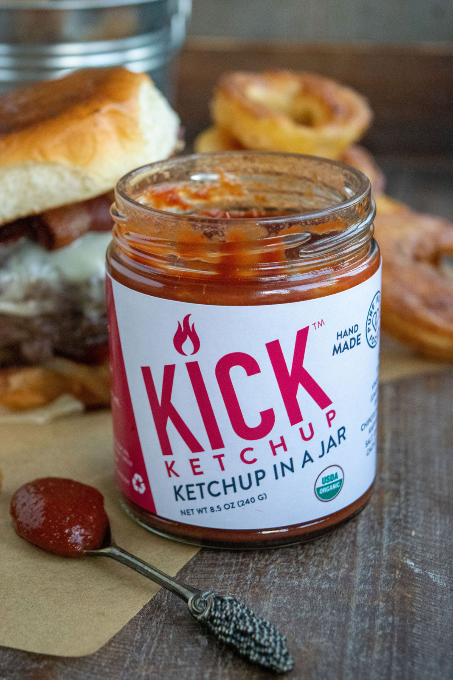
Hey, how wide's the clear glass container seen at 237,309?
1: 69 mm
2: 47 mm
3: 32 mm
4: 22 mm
1
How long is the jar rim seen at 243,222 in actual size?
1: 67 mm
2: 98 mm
1
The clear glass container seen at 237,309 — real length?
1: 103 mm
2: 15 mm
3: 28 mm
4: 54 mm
1
